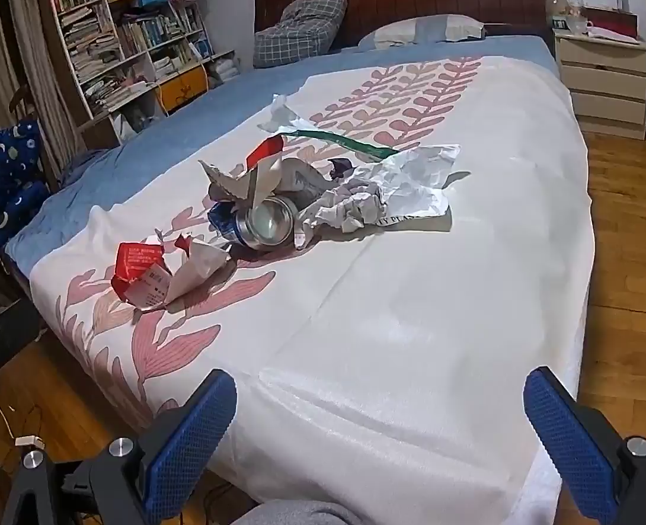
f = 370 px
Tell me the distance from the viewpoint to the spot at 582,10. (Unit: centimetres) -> 117.4 centimetres
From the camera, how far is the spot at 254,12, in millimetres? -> 2240 millimetres
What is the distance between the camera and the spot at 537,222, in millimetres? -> 319 millimetres
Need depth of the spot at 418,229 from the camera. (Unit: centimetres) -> 33.7 centimetres
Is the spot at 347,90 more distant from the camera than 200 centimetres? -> No
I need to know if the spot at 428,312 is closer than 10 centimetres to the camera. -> No
